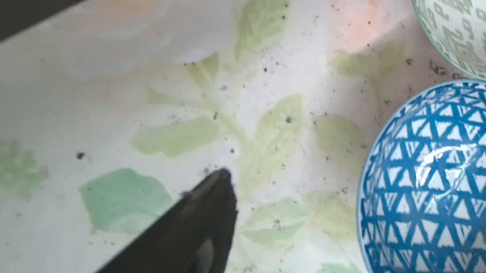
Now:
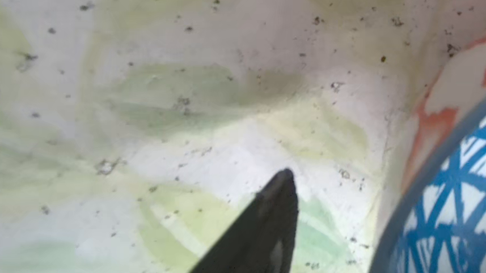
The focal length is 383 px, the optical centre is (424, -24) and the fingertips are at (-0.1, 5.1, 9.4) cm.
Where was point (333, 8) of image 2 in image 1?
[332, 150]
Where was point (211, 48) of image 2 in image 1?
[284, 189]
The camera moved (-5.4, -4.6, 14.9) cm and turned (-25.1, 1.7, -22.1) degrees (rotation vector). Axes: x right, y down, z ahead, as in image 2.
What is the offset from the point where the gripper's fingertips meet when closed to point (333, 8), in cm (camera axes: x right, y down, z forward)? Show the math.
In image 1: (332, 150)
Lens distortion: small, but non-square pixels can throw off triangulation
Depth by eye ~ 11.2 cm
Right of the camera = (x - centre x) * depth / focal length = (333 - 424) * 11.2 / 383 = -2.7 cm
Down from the camera = (y - centre y) * depth / focal length = (8 - (-24)) * 11.2 / 383 = 0.9 cm
From the fingertips = (right, down, depth) - fingertips = (-2.7, 0.9, 11.2) - (-0.1, 5.1, 9.4) = (-2.6, -4.2, 1.8) cm
If I closed now, would that point be between the fingertips? no
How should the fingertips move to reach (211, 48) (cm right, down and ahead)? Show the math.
In image 1: (284, 189)
Lens distortion: small, but non-square pixels can throw off triangulation
Depth by eye ~ 10.6 cm
Right of the camera = (x - centre x) * depth / focal length = (211 - 424) * 10.6 / 383 = -5.9 cm
Down from the camera = (y - centre y) * depth / focal length = (48 - (-24)) * 10.6 / 383 = 2.0 cm
From the fingertips = (right, down, depth) - fingertips = (-5.9, 2.0, 10.6) - (-0.1, 5.1, 9.4) = (-5.8, -3.1, 1.2) cm
If I closed now, would that point be between the fingertips? no
